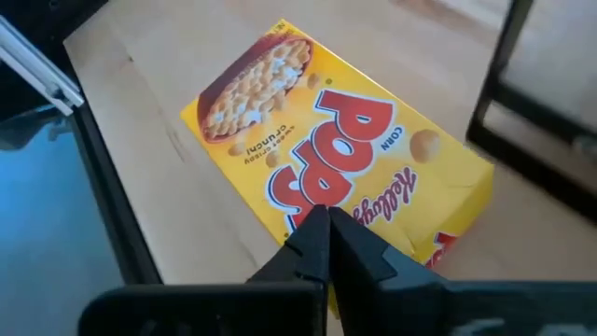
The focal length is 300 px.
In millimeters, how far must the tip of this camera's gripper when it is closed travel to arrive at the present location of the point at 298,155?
30

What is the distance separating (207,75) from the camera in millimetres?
215

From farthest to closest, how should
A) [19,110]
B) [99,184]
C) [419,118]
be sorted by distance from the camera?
[19,110]
[99,184]
[419,118]

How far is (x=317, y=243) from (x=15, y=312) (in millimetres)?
231

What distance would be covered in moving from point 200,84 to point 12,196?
0.581ft

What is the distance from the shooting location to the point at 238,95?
143 millimetres

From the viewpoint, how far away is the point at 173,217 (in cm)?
17.9

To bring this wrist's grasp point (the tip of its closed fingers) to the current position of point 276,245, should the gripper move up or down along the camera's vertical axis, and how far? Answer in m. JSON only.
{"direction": "down", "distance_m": 0.021}

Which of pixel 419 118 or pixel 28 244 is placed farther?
pixel 28 244

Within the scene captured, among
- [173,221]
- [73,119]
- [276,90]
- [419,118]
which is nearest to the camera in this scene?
[419,118]

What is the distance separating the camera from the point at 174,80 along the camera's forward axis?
0.735 ft

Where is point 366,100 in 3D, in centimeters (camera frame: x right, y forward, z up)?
(2.5, 12.1, 2.7)

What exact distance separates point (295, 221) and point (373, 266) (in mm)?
52

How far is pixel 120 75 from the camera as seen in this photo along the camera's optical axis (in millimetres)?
249

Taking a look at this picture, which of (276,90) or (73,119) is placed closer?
(276,90)

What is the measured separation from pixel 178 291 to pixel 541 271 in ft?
0.442

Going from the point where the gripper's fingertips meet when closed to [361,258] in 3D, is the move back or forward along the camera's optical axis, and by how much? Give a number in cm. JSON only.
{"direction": "back", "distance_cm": 3.9}

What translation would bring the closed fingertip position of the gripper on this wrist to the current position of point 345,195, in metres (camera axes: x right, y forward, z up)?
(0.004, 0.002, 0.008)

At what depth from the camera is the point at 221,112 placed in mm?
142

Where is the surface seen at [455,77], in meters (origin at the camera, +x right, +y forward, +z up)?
(0.078, 0.155, 0.046)

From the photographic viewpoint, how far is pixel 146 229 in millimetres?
182

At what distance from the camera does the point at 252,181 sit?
0.409 feet

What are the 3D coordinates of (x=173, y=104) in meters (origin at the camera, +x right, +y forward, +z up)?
(-0.094, 0.215, 0.046)

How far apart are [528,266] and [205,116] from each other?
151 millimetres

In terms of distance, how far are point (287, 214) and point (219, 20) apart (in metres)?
0.187

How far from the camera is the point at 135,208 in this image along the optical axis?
7.51 inches
